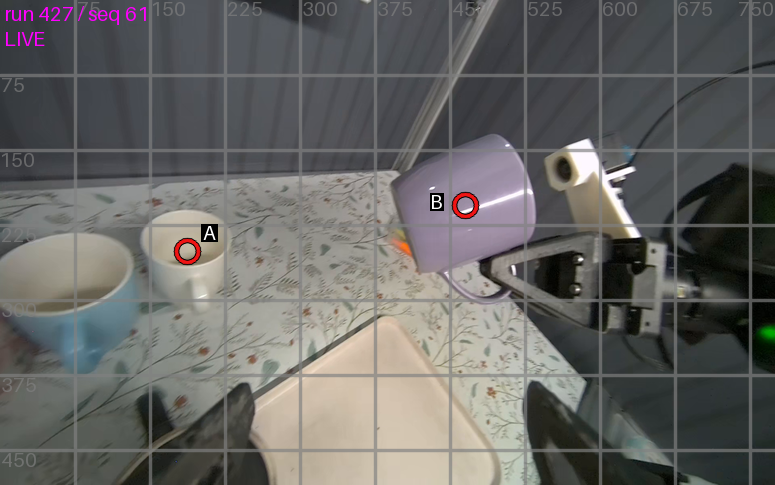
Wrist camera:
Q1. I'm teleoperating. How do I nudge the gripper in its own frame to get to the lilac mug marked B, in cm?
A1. Right by 5.5 centimetres, up by 2.6 centimetres and forward by 11.3 centimetres.

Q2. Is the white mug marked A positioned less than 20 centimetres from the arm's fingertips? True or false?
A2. False.

